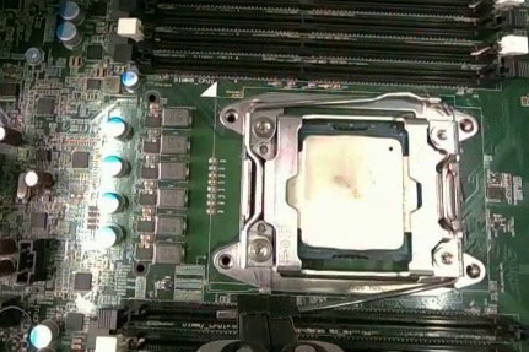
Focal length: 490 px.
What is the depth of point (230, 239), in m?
0.19
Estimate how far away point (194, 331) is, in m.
0.18
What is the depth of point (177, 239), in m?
0.18
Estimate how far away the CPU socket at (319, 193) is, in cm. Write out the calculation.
Physical size ≈ 8.2 cm
Edge pixels: (242, 193), (459, 193)
Size in pixels = 459 - 242 = 217 px
Distance = focal length * physical size / size in pixels = 490 * 8.2 / 217 = 18.5 cm
